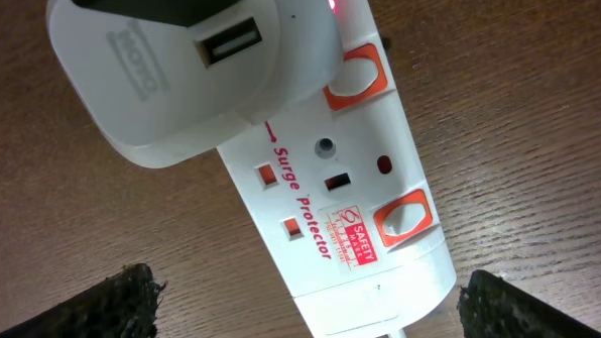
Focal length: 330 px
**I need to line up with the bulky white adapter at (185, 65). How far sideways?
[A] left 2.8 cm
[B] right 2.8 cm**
A

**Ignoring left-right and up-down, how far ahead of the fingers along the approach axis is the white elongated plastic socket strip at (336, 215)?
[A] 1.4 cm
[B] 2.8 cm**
B

